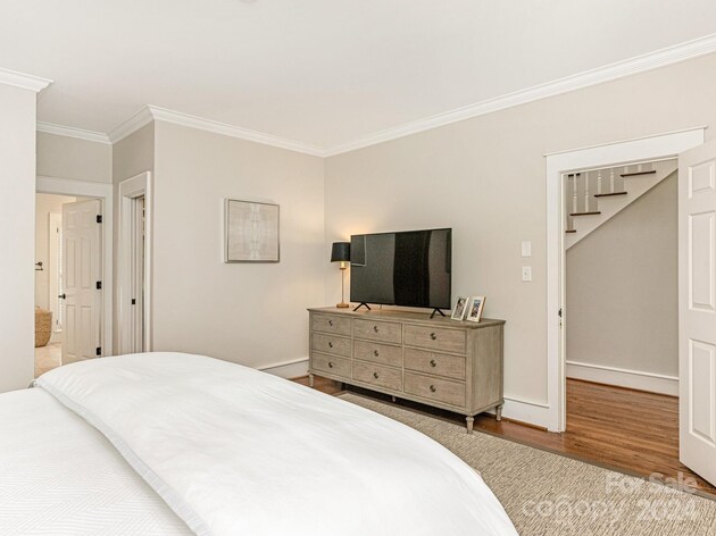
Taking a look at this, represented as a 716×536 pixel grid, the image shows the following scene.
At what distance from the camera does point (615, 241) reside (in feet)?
15.4

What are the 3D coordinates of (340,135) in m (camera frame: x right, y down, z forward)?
(-0.18, -1.39, 4.60)

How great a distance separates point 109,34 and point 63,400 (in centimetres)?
210

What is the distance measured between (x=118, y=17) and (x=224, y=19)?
58cm

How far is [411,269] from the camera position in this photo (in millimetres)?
3925

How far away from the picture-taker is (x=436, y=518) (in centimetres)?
104

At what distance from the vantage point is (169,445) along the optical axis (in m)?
1.19

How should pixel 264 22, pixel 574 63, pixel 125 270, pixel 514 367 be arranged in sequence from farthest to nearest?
pixel 125 270 > pixel 514 367 > pixel 574 63 > pixel 264 22

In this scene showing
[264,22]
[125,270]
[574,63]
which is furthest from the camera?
[125,270]

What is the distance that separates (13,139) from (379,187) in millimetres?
3053

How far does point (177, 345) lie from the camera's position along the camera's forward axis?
395 cm

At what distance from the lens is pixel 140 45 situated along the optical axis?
274cm

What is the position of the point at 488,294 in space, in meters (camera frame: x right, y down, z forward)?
(1.10, 0.23, 3.71)

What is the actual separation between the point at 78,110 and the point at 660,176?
545 cm

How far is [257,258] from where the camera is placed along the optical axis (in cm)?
453

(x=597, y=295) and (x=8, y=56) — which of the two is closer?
(x=8, y=56)

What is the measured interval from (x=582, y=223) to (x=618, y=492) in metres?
3.13

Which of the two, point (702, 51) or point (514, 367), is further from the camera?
point (514, 367)

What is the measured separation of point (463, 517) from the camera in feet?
3.57

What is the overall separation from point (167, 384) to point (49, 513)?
2.58 feet

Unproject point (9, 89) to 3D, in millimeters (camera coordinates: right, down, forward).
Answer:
(-2505, -1288, 3167)

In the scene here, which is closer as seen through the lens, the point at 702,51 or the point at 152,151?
the point at 702,51

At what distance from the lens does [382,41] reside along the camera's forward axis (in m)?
2.66
